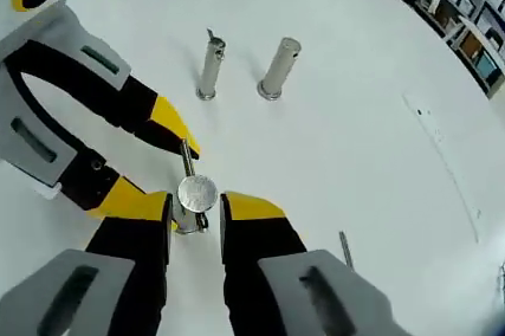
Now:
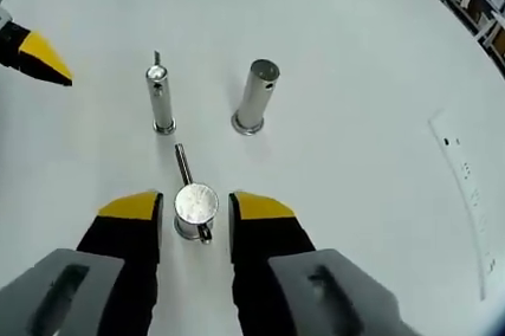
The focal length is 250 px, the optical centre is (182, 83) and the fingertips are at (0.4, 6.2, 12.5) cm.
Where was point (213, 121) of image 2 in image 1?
[242, 90]
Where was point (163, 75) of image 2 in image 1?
[222, 45]
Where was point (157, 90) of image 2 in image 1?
[218, 56]
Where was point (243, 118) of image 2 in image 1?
[267, 85]
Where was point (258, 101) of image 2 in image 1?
[283, 68]
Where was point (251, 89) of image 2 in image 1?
[278, 58]
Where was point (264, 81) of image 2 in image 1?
[291, 51]
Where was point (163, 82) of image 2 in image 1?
[223, 50]
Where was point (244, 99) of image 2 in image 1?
[271, 68]
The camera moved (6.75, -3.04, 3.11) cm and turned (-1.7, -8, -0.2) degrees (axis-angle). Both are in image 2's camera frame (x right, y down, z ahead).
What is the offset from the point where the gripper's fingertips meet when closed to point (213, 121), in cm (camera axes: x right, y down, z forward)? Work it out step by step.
Same point in image 1: (242, 90)
Lens distortion: small
Corrected for the turn = (242, 90) rotated by (1.7, 8, 0.2) degrees = (280, 83)
Shift in x = 280 − 213 = 67 px
Pixels from centre = 280 − 182 = 98 px
Depth = (focal length × move right − pixels from centre × move ahead) / shift = (250 × 6.75 − 98 × 3.11) / 67 = (1687.5 − 304.78) / 67 = 1382.72 / 67 = 20.6 cm
Right of the camera = (x − centre x) × depth / focal length = (213 − 182) × 20.6 / 250 = 2.6 cm
Down from the camera = (y − centre y) × depth / focal length = (121 − 83) × 20.6 / 250 = 3.1 cm
Offset = (right, down, depth) − fingertips = (2.6, 3.1, 20.6) − (0.4, 6.2, 12.5) = (2.2, -3.1, 8.1) cm
Would the fingertips close on that exact spot? no
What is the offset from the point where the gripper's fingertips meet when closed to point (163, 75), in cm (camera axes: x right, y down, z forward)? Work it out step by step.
Same point in image 1: (222, 45)
Lens distortion: small
Corrected for the turn = (222, 45) rotated by (1.7, 8, 0.2) degrees = (259, 36)
Shift in x = 259 − 163 = 96 px
Pixels from centre = 259 − 182 = 77 px
Depth = (focal length × move right − pixels from centre × move ahead) / shift = (250 × 6.75 − 77 × 3.11) / 96 = (1687.5 − 239.47) / 96 = 1448.03 / 96 = 15.1 cm
Right of the camera = (x − centre x) × depth / focal length = (163 − 182) × 15.1 / 250 = -1.1 cm
Down from the camera = (y − centre y) × depth / focal length = (75 − 83) × 15.1 / 250 = -0.5 cm
Offset = (right, down, depth) − fingertips = (-1.1, -0.5, 15.1) − (0.4, 6.2, 12.5) = (-1.5, -6.7, 2.6) cm
Would the fingertips close on that exact spot? no
